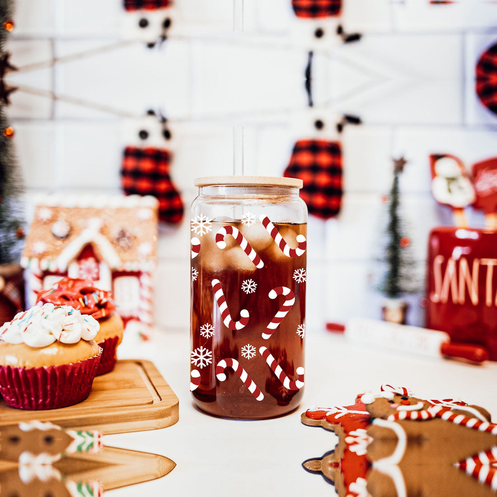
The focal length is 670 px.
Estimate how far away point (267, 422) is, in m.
0.439
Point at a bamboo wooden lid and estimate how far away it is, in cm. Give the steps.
Location: (248, 180)
Edge pixels: (194, 180), (302, 182)
Size in the image = √((302 - 194)² + (182 - 180)²) = 108 px
Actual size ≈ 7.0 cm
Depth = focal length · actual size / size in the image = 670 · 7.0 / 108 = 43.4 cm
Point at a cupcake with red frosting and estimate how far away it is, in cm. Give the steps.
Location: (91, 308)
Edge pixels: (62, 278), (115, 359)
Size in the image = √((115 - 62)² + (359 - 278)²) = 97 px
Actual size ≈ 7.3 cm
Depth = focal length · actual size / size in the image = 670 · 7.3 / 97 = 50.4 cm
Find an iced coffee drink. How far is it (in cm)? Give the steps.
Location: (248, 300)
Edge pixels: (246, 417), (250, 185)
Size in the image = √((250 - 246)² + (417 - 185)²) = 232 px
Actual size ≈ 15.4 cm
Depth = focal length · actual size / size in the image = 670 · 15.4 / 232 = 44.5 cm
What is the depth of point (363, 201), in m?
0.647
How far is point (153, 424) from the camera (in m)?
0.432
